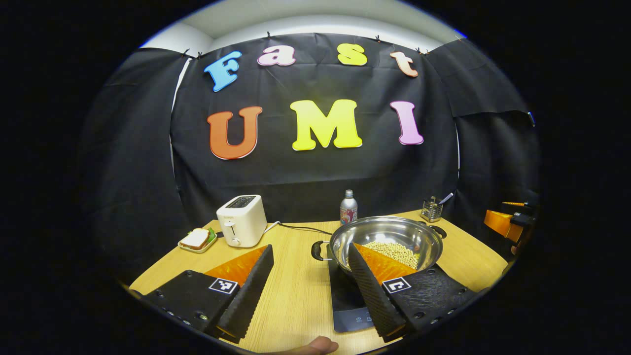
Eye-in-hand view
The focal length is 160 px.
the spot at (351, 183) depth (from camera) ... 761 millimetres
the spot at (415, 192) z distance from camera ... 738 millimetres
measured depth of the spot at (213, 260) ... 364 millimetres
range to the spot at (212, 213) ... 722 millimetres
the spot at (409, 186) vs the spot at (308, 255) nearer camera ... the spot at (308, 255)
